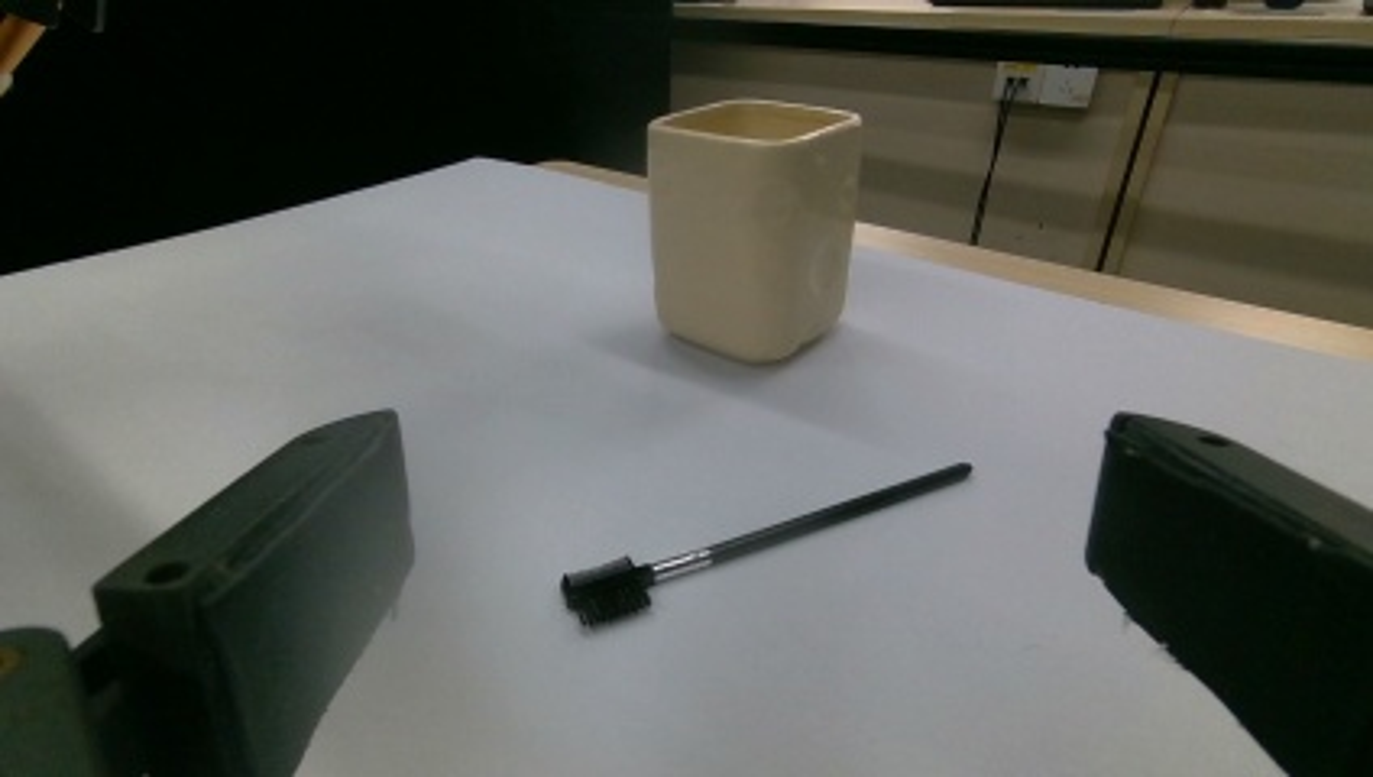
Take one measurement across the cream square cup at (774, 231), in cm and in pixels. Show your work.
Real span: about 9.7 cm
Opposite edges: (652, 231), (853, 231)
Span in the image = 853 - 652 = 201 px
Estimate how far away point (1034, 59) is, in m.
1.24
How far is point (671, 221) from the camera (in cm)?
33.3
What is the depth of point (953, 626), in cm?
21.3
